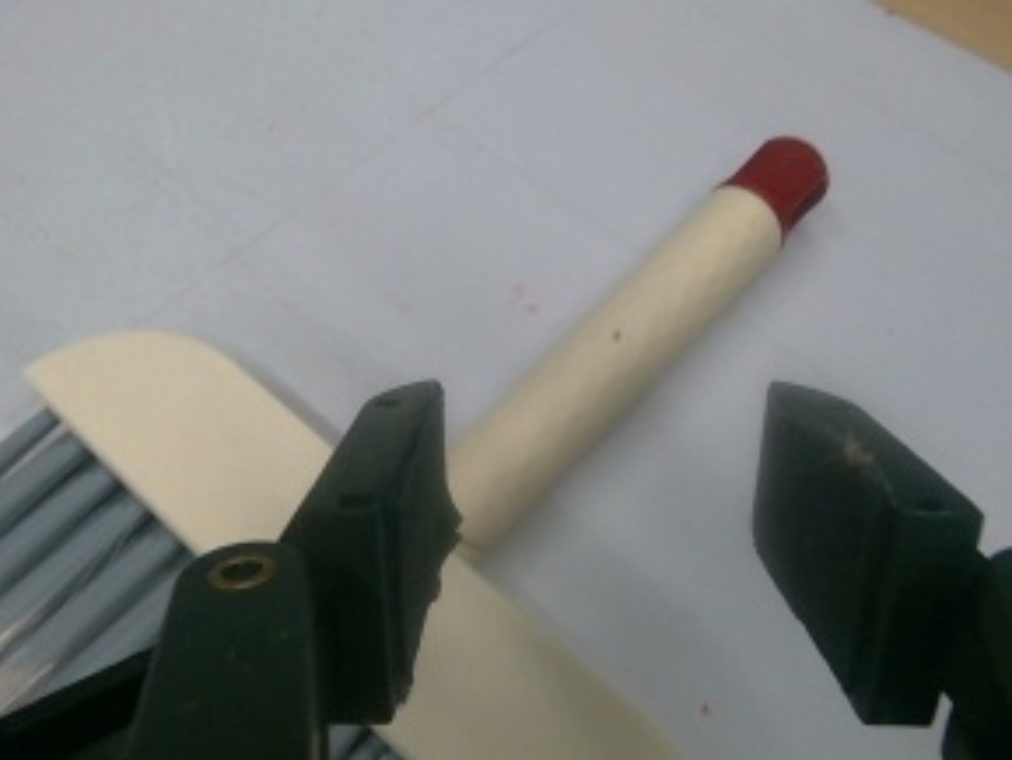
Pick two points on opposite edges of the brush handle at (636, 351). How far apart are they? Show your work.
Real size: about 2.0 cm
Endpoints: (597, 312), (659, 373)
Size in pixels = sqrt((659 - 597)^2 + (373 - 312)^2) = 87 px
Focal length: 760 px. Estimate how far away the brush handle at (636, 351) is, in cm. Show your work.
Distance = focal length * real size / size in pixels = 760 * 2.0 / 87 = 17.5 cm
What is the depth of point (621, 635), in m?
0.158
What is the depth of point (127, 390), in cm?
14.8
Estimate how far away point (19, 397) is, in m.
0.170
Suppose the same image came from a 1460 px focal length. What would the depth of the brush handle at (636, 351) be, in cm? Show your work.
Distance = focal length * real size / size in pixels = 1460 * 2.0 / 87 = 33.6 cm
